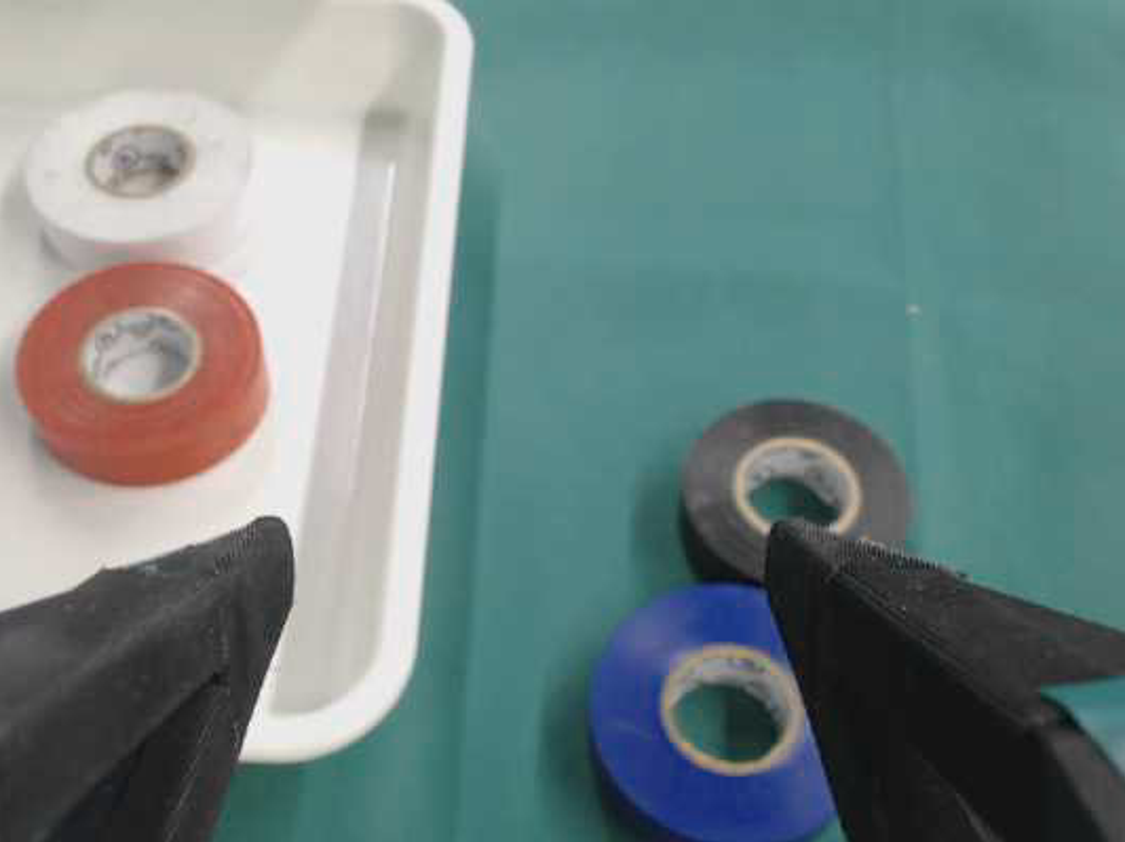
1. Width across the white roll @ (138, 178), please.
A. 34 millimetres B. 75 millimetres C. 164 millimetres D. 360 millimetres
B. 75 millimetres
